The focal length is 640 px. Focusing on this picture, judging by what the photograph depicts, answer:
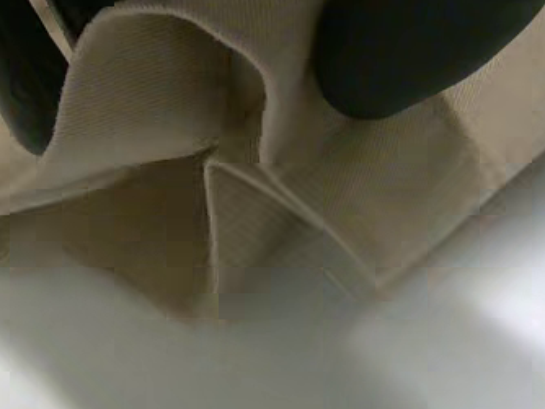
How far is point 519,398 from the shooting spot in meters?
0.318

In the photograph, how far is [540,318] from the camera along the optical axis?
343 mm

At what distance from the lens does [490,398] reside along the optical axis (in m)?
0.319

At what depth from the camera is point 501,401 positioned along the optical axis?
12.54 inches

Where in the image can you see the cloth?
(188, 72)

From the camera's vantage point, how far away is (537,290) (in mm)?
353

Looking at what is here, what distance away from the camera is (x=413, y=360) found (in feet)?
1.101
